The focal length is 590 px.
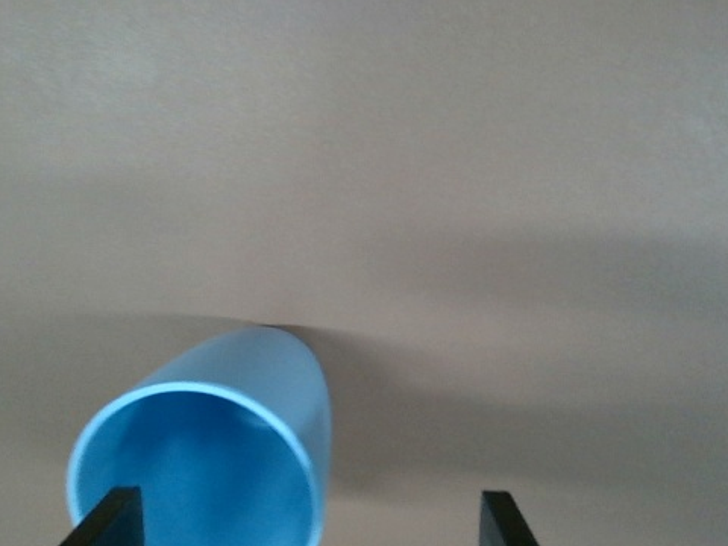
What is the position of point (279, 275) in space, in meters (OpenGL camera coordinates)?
(-0.038, -0.001, -0.267)

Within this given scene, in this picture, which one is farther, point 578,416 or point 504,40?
point 578,416

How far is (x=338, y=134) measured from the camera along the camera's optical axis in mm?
254

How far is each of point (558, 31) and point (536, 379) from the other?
0.151 meters

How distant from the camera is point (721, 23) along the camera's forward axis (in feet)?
0.785

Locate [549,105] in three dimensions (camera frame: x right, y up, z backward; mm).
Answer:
(78, 70, -248)

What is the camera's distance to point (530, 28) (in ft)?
0.796

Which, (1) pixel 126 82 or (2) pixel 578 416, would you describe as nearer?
(1) pixel 126 82

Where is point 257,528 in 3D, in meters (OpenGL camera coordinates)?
(-0.041, -0.097, -0.218)

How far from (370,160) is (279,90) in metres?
0.049

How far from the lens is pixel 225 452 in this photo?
25.4 centimetres

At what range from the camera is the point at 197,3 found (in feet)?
0.808

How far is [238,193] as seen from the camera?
26.0 cm

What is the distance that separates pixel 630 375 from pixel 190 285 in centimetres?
20.7

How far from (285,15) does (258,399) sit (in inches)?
6.40

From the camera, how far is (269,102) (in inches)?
9.94

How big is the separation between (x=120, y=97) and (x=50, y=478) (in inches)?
7.61

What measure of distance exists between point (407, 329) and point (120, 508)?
0.519 ft

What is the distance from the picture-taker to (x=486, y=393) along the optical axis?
274mm

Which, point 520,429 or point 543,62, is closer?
point 543,62

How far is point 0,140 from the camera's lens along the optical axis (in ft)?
0.854
